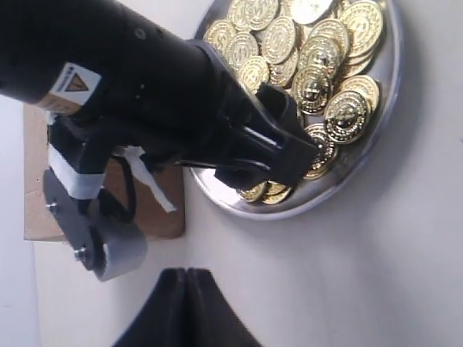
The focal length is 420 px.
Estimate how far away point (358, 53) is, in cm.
27.0
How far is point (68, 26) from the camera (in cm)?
15.7
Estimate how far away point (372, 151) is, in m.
0.27
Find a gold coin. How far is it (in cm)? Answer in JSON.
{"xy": [362, 18], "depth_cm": 26.9}
